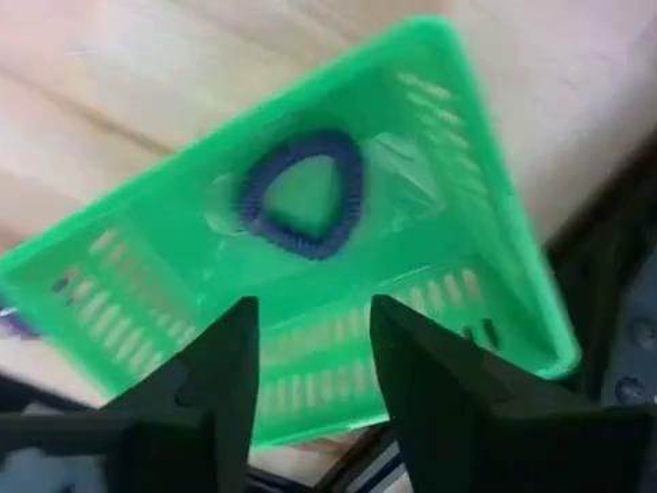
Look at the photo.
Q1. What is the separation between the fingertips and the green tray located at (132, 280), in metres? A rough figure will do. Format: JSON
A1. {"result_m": 0.11}

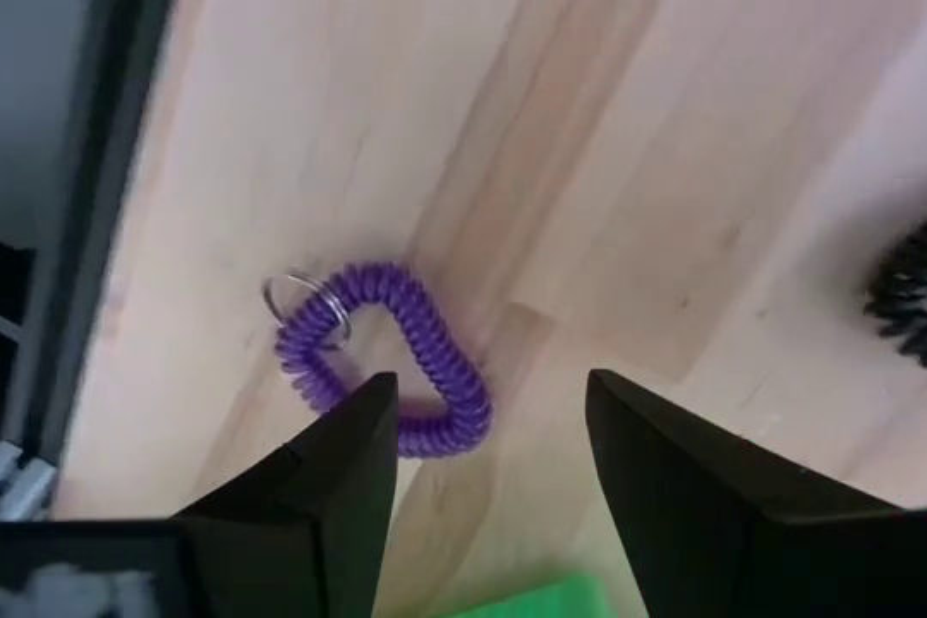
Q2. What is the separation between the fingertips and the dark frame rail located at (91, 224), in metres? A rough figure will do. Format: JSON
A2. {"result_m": 0.11}

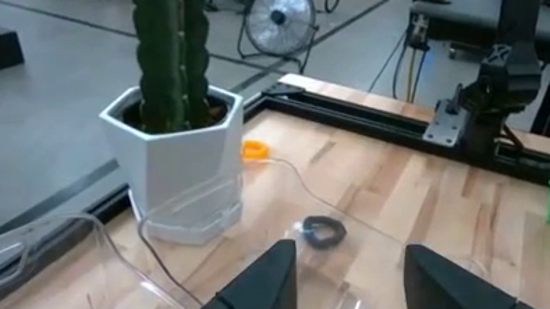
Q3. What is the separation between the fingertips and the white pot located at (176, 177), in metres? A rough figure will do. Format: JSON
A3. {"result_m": 0.37}

